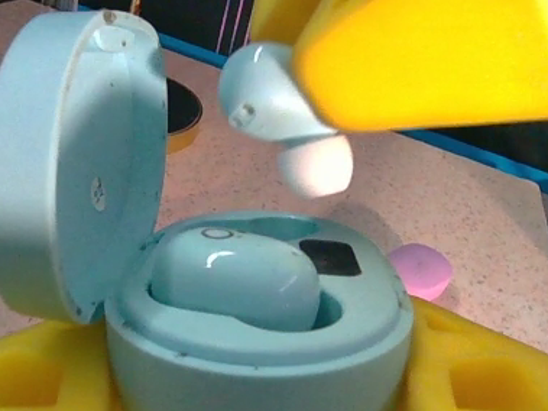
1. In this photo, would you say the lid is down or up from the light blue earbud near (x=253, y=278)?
Up
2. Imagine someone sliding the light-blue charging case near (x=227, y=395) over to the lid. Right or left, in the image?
Left
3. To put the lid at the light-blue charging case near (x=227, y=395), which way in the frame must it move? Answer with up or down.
Down
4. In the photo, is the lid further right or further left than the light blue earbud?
Left
